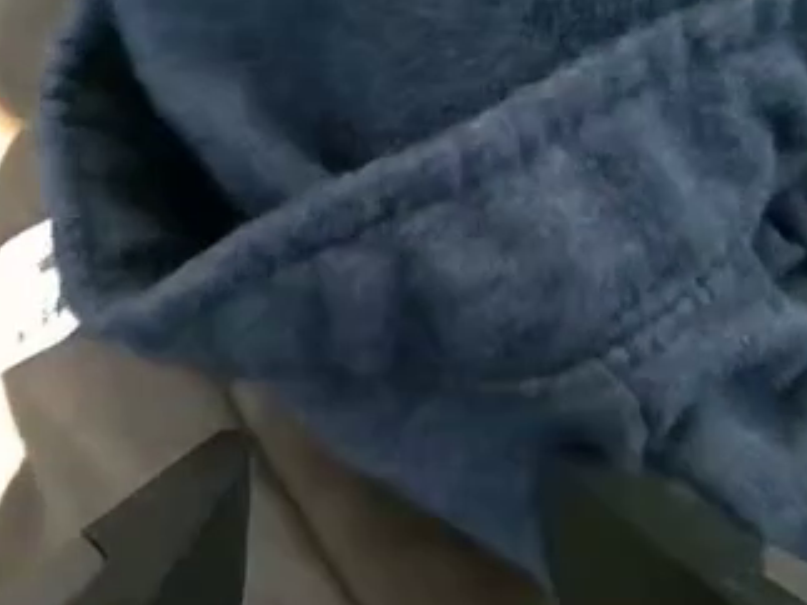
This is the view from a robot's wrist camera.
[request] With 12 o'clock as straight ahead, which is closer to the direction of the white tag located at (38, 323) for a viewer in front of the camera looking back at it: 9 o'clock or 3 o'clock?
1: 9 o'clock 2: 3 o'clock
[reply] 2: 3 o'clock
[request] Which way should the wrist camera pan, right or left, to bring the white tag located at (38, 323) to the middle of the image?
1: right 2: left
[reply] 2: left
